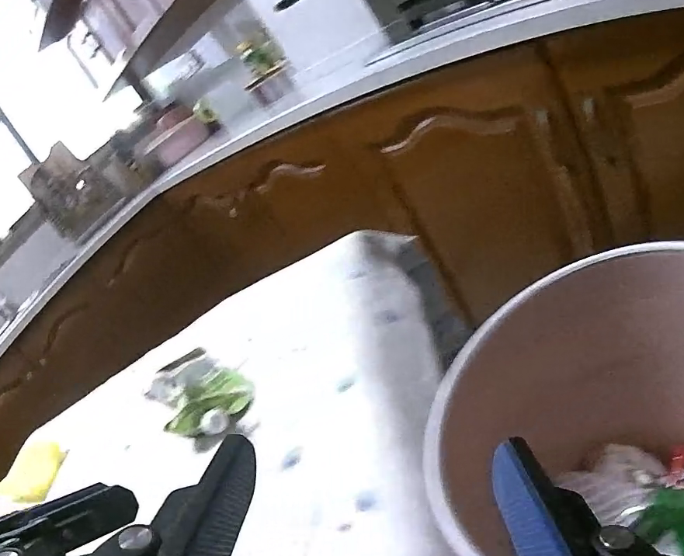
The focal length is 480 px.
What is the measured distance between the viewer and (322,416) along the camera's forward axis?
0.991 feet

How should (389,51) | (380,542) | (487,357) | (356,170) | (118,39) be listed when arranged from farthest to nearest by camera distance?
(118,39)
(356,170)
(389,51)
(487,357)
(380,542)

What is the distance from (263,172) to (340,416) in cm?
91.0

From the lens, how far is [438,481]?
7.49 inches

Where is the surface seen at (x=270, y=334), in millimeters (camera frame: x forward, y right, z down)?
(428, -65, 50)

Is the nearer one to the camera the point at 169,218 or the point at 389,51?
the point at 389,51

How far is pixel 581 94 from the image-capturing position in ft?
1.813

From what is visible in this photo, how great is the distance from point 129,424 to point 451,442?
1.264 ft

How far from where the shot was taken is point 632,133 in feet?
1.772

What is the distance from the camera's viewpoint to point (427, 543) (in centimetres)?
19.6

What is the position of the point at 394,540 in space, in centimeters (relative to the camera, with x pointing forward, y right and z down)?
(20.2, 2.4, 12.4)

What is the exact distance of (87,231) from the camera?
5.590 ft

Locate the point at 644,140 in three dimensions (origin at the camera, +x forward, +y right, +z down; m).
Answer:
(0.533, 0.402, -0.195)

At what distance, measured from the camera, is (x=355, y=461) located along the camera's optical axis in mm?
257

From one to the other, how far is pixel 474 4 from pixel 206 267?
1.222 metres

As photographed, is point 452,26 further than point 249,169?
No

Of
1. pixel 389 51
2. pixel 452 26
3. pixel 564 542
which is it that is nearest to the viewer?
pixel 564 542

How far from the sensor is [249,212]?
4.148ft

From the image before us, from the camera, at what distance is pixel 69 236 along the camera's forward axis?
1.681 meters

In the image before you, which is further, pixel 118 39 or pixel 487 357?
pixel 118 39

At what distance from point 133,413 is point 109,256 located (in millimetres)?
1132

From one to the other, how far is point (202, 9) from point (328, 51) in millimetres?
759

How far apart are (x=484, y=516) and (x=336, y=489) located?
0.084 meters
